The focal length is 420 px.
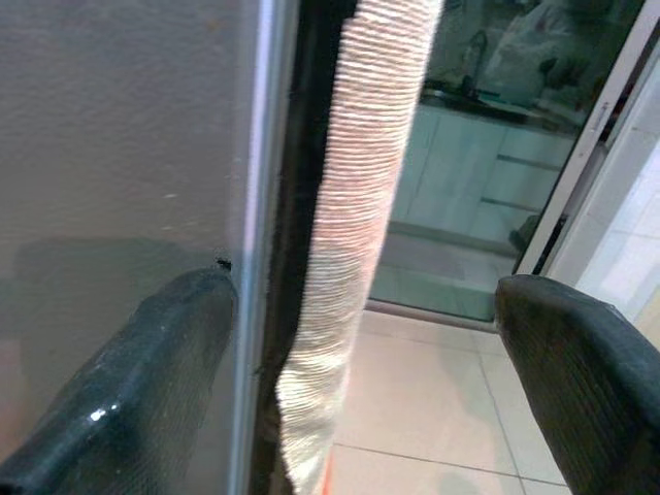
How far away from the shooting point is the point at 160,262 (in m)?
0.109

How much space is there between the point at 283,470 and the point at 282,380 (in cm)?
5.2

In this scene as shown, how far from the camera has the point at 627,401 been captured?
0.059 metres

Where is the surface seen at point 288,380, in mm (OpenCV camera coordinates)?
(-15, 46, 145)

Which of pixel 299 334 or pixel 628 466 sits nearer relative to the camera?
pixel 628 466

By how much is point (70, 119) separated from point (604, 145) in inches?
54.78

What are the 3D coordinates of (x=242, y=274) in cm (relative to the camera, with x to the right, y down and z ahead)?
(-2.5, 0.7, 11.5)

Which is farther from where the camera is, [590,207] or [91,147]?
[590,207]

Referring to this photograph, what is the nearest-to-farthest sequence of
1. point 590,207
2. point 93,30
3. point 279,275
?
point 93,30 → point 279,275 → point 590,207

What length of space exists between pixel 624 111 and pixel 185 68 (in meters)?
1.360

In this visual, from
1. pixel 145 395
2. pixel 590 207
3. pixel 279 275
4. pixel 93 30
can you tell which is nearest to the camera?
pixel 145 395

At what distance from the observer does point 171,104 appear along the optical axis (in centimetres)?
8.9

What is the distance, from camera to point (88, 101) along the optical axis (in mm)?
88

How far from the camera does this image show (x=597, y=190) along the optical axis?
3.948 feet

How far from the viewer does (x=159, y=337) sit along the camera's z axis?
2.64 inches

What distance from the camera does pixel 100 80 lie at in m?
0.086

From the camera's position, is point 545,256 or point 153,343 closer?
point 153,343

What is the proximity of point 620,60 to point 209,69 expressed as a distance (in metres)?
1.343

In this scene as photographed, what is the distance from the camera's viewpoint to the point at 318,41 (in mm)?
91

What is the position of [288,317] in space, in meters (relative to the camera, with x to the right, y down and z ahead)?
(-0.014, 0.022, 0.132)

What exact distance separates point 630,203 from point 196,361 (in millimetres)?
1322

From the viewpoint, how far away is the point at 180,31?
0.085 metres
